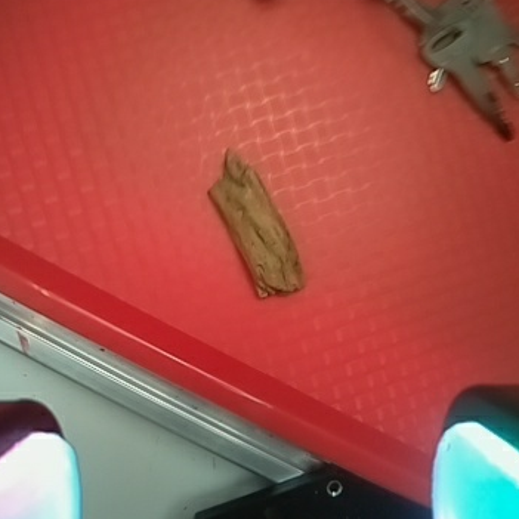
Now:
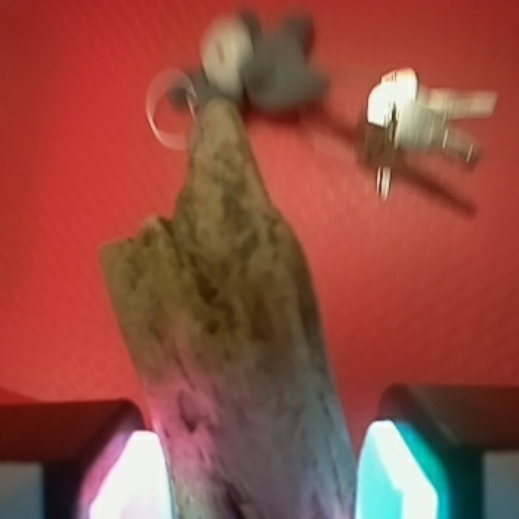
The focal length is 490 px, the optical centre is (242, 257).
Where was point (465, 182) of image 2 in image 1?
[509, 106]
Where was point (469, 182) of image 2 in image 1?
[512, 108]
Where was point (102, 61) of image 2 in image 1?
out of view
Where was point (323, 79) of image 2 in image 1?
out of view
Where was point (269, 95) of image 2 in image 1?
out of view
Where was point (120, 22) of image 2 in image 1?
out of view
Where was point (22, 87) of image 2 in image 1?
out of view
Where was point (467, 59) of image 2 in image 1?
out of view
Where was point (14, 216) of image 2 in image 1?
out of view
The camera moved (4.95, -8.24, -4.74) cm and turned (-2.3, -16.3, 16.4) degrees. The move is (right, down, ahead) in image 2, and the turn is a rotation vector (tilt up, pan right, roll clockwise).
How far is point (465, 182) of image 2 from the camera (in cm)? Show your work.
Match in image 1: (509, 106)
Lens distortion: too large to triangulate
Depth ≈ 22.3 cm
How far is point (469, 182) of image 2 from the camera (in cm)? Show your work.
Match in image 1: (512, 108)
Lens distortion: too large to triangulate
Depth ≈ 22.2 cm
